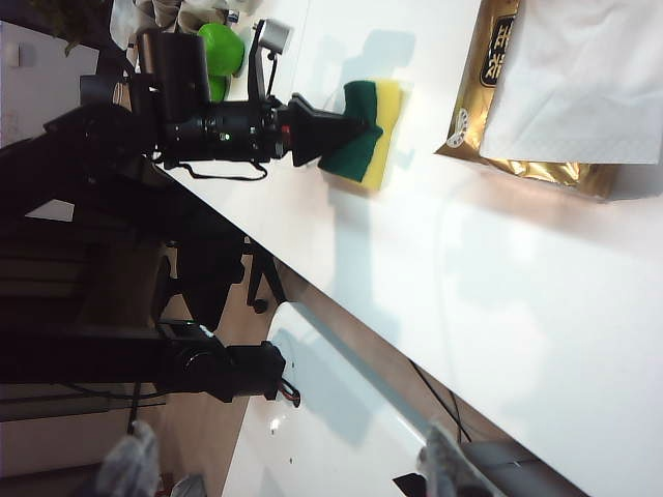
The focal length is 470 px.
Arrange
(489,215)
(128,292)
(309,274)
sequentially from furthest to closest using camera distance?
1. (128,292)
2. (309,274)
3. (489,215)

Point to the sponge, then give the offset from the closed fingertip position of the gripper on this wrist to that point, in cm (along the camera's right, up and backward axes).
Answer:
(372, 128), offset (4.3, 15.2, -36.3)

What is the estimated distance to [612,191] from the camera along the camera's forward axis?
27.6cm

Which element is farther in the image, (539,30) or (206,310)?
(206,310)

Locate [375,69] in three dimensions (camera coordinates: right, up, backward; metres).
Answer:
(0.038, 0.179, -0.478)

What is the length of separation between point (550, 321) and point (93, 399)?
4.036 metres

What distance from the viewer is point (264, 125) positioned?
1.431ft

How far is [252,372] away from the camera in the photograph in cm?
54.9

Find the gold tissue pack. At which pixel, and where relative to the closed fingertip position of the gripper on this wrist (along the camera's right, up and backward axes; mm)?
(471, 112), offset (90, 119, -191)

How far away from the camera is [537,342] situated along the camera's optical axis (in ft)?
1.012

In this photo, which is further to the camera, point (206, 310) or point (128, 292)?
point (128, 292)

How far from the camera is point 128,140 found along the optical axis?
1.340ft

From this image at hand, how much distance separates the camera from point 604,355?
273 mm

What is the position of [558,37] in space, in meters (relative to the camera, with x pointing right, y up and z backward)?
(0.115, 0.109, -0.246)

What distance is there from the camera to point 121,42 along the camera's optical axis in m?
1.298

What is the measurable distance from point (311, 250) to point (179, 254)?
1.433 meters

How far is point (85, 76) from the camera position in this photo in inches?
52.02

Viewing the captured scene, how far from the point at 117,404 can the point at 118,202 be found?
8.883ft

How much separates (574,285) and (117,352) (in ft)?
1.329
